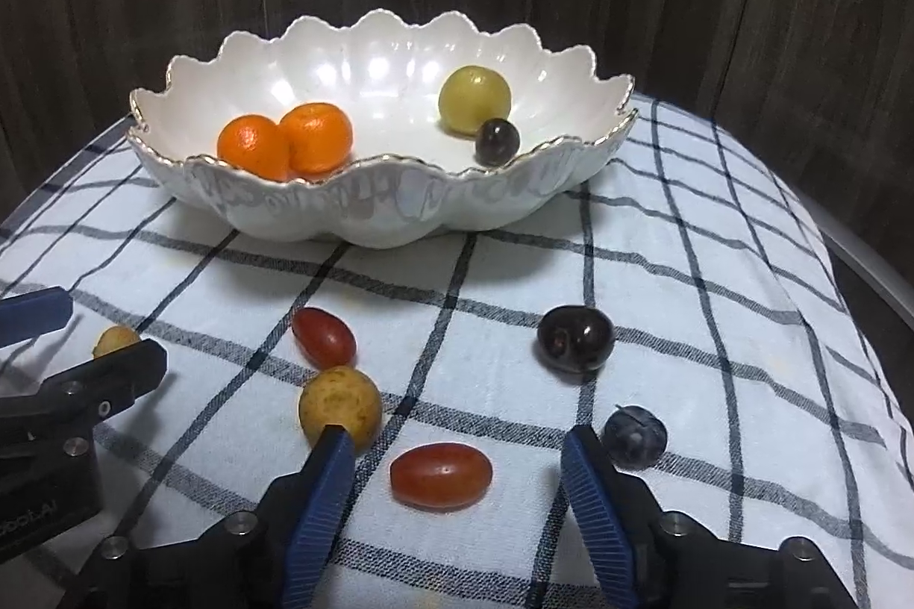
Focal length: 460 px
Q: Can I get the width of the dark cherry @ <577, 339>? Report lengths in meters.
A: 0.027 meters or so.
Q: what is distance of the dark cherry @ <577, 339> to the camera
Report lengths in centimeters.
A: Approximately 15.2 centimeters.
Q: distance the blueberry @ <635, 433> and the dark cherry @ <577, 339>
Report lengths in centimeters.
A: About 3.8 centimeters.
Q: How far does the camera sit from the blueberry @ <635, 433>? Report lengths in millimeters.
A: The depth is 134 millimeters.
